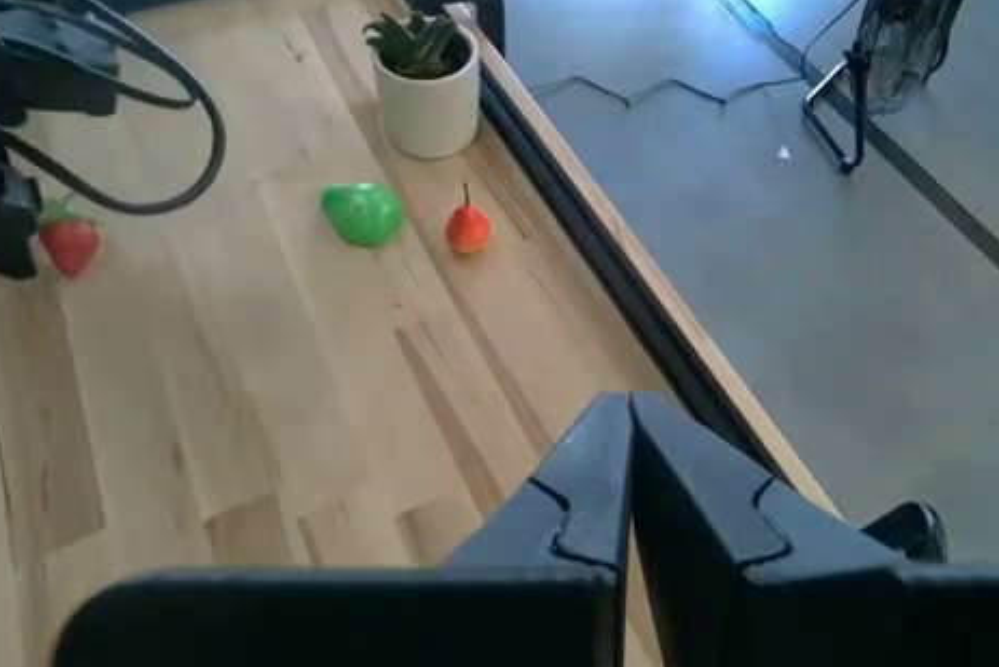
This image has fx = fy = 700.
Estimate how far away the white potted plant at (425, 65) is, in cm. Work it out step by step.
Real size ≈ 10.3 cm
Edge pixels: (416, 14), (442, 156)
Size in the image = √((442 − 416)² + (156 − 14)²) = 144 px
Distance = focal length × real size / size in the image = 700 × 10.3 / 144 = 50.1 cm
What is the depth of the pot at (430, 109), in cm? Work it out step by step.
Real size ≈ 7.2 cm
Edge pixels: (380, 105), (478, 87)
Size in the image = √((478 − 380)² + (105 − 87)²) = 100 px
Distance = focal length × real size / size in the image = 700 × 7.2 / 100 = 50.4 cm
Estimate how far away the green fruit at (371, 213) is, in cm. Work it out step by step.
Real size ≈ 5.4 cm
Edge pixels: (324, 213), (402, 213)
Size in the image = 402 − 324 = 78 px
Distance = focal length × real size / size in the image = 700 × 5.4 / 78 = 48.5 cm
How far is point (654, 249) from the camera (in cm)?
163.0
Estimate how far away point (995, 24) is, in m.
2.299
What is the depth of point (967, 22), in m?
2.285
